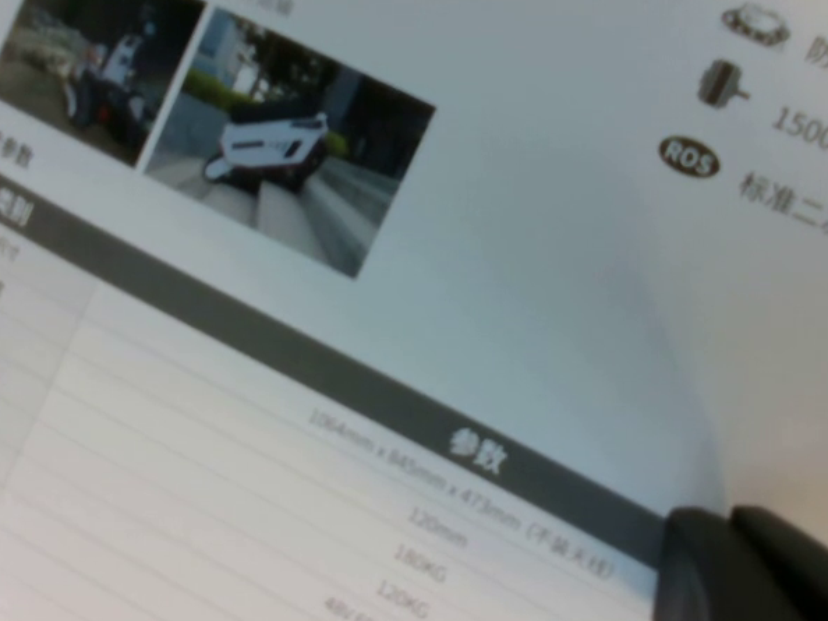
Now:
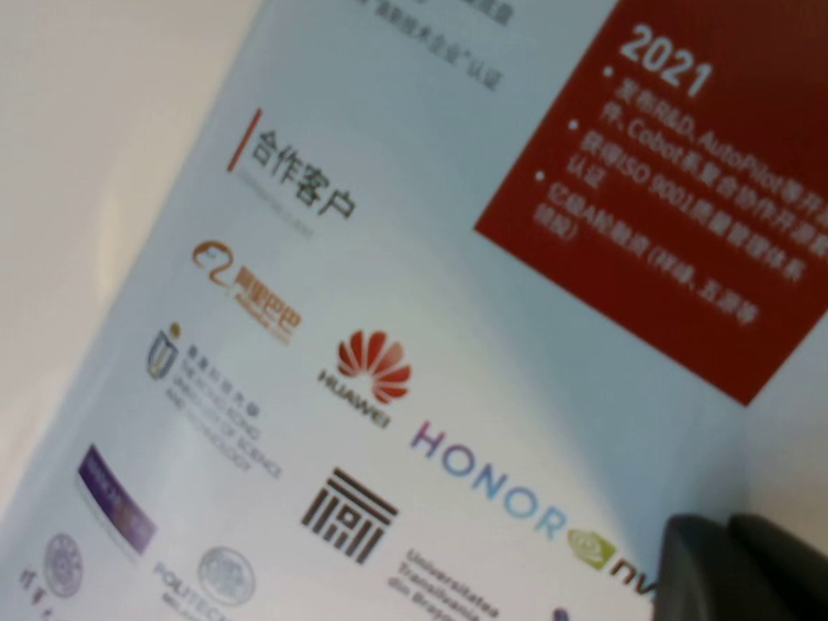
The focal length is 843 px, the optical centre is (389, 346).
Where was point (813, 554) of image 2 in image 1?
on the gripper
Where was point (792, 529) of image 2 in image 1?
on the gripper
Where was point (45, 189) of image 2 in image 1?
out of view
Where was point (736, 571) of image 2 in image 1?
on the gripper
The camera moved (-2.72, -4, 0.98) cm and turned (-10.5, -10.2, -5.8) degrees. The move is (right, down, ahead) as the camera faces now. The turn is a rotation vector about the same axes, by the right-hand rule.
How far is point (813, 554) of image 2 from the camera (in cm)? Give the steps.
In image 1: it moves with the camera, so can't triangulate
Depth: about 10.1 cm
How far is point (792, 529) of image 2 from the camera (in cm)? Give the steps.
In image 1: it moves with the camera, so can't triangulate
Depth: about 12.2 cm
